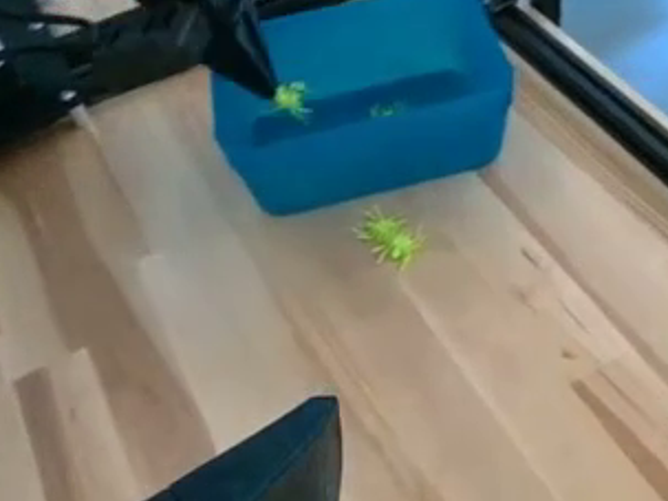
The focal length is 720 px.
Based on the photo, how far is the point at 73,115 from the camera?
0.59 metres

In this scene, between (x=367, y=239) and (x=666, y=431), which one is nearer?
(x=666, y=431)

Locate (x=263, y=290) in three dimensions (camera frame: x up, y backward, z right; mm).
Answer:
(-25, -452, -41)

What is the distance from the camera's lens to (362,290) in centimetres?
43.7

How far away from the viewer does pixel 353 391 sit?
39.4cm

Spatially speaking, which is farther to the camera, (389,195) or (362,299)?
(389,195)

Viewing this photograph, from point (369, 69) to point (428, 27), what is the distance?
5.3 centimetres

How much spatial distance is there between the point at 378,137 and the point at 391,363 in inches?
5.47

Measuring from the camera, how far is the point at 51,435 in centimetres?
41.8

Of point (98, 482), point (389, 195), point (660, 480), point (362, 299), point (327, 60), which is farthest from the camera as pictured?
point (327, 60)

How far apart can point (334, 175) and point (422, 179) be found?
6.1 cm

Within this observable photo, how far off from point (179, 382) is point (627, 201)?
295mm

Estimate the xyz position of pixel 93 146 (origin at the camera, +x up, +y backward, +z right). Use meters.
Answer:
(0.075, -0.571, -0.172)

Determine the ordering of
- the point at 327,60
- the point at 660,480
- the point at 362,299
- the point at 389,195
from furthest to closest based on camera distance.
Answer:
the point at 327,60 → the point at 389,195 → the point at 362,299 → the point at 660,480

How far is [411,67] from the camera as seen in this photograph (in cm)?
54.5

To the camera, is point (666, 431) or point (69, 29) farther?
point (69, 29)

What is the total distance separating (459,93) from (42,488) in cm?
36.8

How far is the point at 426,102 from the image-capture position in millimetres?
532

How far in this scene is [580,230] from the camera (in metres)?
0.43

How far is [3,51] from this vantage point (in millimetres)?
556

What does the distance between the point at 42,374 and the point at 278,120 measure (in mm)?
235

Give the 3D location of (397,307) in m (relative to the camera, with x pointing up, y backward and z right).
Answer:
(-0.034, -0.424, 0.039)

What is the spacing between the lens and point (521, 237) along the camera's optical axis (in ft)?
1.44
